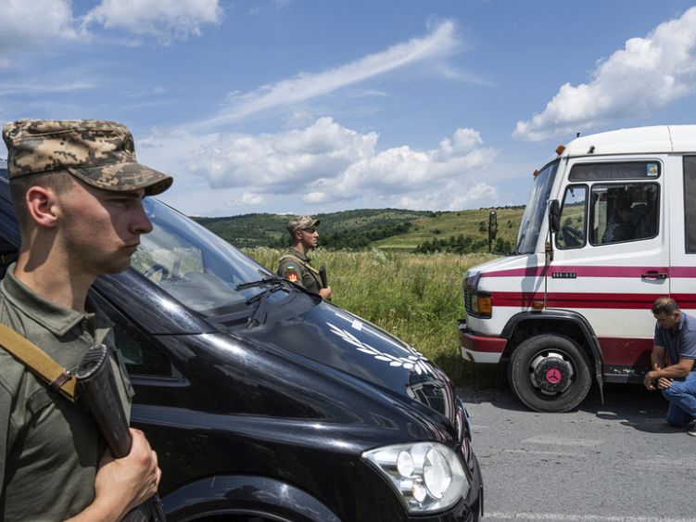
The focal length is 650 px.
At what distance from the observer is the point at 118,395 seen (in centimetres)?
135

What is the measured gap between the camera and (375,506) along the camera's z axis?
7.28 feet

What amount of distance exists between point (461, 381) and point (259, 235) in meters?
27.5

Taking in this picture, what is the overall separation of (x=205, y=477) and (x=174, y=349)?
0.46m

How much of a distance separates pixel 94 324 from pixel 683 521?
4033 mm

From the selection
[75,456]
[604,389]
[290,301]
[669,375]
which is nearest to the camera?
[75,456]

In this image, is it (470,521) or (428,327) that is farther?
(428,327)

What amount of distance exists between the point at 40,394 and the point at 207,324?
47.6 inches

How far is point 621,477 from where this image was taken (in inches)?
193

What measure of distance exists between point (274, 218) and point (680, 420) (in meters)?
51.3

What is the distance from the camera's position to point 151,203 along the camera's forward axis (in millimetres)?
3515

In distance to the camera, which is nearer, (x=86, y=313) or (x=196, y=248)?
(x=86, y=313)

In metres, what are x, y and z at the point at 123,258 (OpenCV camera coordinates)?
(-0.50, -0.01, 1.47)

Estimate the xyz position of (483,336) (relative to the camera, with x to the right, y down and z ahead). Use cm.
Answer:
(142, 79, 680)

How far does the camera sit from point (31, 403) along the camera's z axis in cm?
123

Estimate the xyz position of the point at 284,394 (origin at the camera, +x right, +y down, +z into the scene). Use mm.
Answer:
(-224, 474, 2312)

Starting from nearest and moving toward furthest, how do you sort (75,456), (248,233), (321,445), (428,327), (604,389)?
(75,456) → (321,445) → (604,389) → (428,327) → (248,233)

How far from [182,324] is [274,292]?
903mm

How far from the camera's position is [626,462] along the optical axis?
17.2 feet

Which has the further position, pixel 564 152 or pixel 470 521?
pixel 564 152

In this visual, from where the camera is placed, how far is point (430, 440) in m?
2.41

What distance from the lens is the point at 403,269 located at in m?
13.1

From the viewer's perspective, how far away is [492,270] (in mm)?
6709
